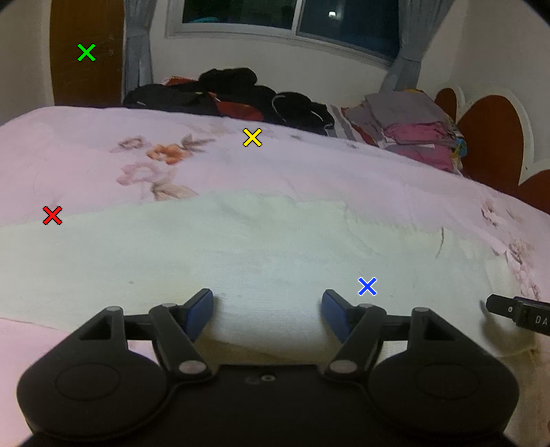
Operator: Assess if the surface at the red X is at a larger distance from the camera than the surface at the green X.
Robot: No
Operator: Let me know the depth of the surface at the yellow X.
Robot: Roughly 360 mm
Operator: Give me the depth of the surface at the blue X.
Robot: Roughly 203 mm
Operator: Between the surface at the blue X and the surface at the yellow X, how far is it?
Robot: Roughly 266 mm
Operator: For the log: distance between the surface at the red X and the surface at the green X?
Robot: Roughly 2156 mm
